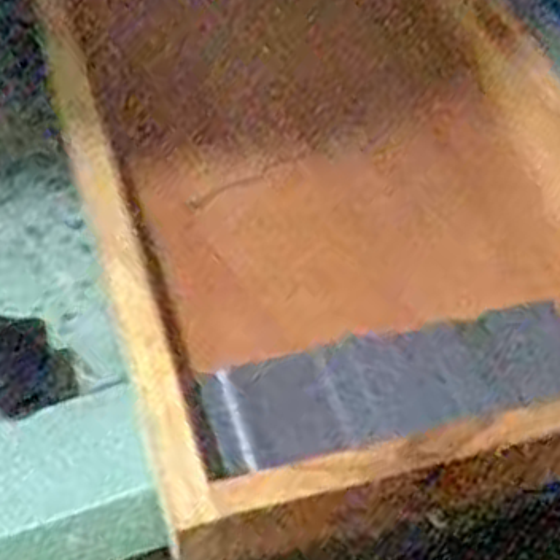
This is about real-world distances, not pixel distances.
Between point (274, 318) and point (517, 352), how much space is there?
0.287 feet

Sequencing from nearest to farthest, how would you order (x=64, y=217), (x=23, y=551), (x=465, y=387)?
(x=23, y=551)
(x=465, y=387)
(x=64, y=217)

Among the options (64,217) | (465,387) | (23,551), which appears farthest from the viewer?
(64,217)

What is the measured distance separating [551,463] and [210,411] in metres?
0.11

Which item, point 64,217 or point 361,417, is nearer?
point 361,417

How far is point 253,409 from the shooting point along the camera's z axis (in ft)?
1.20

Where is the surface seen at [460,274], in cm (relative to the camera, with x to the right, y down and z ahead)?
(7.1, -0.2, 43.9)

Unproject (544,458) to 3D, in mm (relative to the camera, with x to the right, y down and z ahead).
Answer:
(83, 56, 347)

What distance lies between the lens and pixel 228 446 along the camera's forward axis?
35.6 centimetres

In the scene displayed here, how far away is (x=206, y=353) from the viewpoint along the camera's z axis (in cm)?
38.8

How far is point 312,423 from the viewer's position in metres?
0.37

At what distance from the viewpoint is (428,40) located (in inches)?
19.03

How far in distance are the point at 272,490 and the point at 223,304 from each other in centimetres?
10.2

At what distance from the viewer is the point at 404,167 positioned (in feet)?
1.54

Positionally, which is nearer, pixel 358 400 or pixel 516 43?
pixel 358 400

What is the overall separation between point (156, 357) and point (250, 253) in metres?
0.08

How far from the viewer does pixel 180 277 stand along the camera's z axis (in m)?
0.41

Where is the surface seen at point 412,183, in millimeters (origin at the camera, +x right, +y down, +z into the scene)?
(55, -40, 464)

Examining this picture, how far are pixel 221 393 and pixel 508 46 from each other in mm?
206

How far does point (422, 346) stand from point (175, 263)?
0.10 m

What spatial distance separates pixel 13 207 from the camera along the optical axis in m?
0.44

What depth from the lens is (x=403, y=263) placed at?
44.2 centimetres

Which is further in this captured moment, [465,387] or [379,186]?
[379,186]
